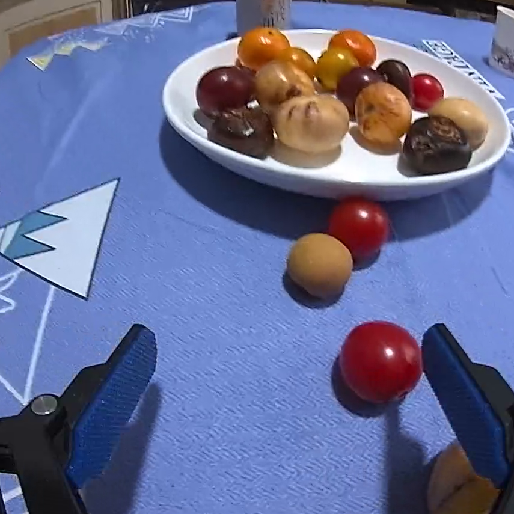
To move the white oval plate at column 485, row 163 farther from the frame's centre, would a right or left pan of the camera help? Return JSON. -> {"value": "left"}
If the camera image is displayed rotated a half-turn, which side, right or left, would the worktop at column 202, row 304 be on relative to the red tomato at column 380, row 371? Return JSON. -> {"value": "right"}
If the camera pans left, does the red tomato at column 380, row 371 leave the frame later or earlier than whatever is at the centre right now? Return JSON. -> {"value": "earlier"}
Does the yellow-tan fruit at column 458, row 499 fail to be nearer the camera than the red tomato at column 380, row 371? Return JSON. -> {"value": "no"}
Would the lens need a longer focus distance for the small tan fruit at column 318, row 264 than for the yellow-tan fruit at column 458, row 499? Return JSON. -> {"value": "yes"}
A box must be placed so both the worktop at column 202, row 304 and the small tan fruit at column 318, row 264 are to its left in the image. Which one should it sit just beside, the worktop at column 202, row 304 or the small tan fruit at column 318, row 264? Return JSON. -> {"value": "the small tan fruit"}
